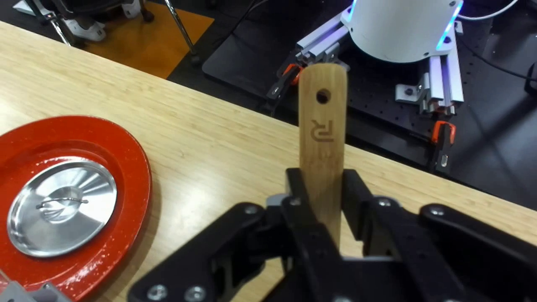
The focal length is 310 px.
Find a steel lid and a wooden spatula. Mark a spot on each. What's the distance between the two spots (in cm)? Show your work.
Steel lid: pixel (64, 202), depth ≈ 35.8 cm
Wooden spatula: pixel (323, 78), depth ≈ 15.3 cm
Offset across the image ≈ 28.2 cm
Depth offset = 35.8 − 15.3 = 20.5 cm
Straight-line distance = √(offset across the image² + depth offset²) = √(28.2² + 20.5²) = 34.9 cm
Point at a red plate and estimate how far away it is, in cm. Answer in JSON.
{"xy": [58, 139], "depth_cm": 40.2}
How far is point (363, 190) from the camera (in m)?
0.141
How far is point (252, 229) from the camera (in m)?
0.111
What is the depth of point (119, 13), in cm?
188.9
